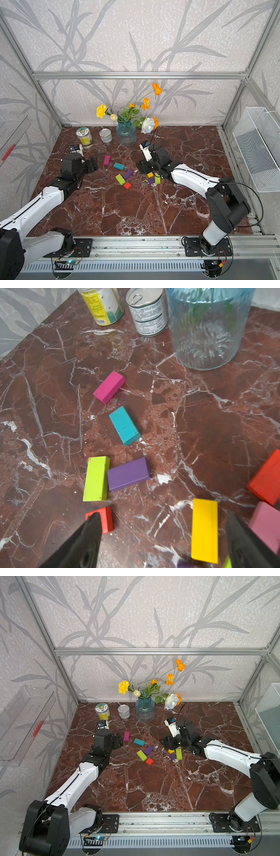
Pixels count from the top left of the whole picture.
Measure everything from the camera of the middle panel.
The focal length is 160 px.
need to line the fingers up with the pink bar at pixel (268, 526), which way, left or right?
From what I can see, right.
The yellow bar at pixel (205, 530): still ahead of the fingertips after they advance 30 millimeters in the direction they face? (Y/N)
Y
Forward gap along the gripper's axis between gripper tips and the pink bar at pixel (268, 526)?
1.9 inches ahead.
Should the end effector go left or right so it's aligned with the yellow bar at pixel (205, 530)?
Hmm, right.
